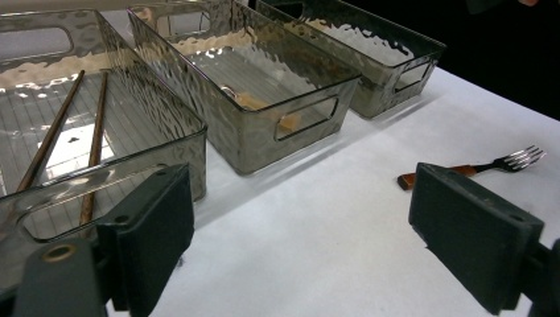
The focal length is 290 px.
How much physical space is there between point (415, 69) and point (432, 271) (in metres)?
0.27

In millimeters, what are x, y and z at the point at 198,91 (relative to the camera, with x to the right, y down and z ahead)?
(-78, -65, 276)

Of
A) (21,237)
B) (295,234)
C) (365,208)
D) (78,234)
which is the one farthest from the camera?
(365,208)

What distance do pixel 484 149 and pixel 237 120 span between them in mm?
326

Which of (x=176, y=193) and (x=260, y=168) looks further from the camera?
(x=260, y=168)

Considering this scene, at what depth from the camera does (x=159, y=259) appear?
2.92 inches

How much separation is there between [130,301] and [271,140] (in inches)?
8.17

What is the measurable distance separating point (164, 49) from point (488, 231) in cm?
32.0

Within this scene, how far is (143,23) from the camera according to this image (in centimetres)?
32.2

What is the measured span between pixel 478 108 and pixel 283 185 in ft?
1.20

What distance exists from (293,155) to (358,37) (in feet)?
1.02

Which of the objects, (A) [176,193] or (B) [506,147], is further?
(B) [506,147]

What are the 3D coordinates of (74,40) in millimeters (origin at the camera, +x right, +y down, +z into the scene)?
(-240, -139, 332)

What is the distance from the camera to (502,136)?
15.59 inches

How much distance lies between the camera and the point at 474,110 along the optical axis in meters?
0.44

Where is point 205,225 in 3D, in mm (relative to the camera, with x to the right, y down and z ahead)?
(-61, 54, 234)

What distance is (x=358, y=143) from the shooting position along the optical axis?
0.34 meters

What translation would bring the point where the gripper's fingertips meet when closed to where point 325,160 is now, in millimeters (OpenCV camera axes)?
(40, -6, 197)

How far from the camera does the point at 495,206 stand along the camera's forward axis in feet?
0.23

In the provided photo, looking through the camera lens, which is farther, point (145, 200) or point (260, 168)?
point (260, 168)

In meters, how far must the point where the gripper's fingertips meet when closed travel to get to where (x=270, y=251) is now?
0.13

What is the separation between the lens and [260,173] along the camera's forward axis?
28.4cm

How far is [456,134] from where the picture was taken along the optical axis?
383 millimetres

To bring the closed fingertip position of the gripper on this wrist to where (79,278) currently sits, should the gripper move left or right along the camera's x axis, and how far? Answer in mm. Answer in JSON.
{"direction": "left", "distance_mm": 47}

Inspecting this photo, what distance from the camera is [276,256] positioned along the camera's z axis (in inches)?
8.76

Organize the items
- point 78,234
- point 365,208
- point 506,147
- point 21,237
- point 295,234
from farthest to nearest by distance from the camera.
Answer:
1. point 506,147
2. point 365,208
3. point 295,234
4. point 78,234
5. point 21,237

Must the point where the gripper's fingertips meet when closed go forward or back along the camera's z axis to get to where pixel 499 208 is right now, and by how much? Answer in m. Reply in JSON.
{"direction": "back", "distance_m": 0.046}
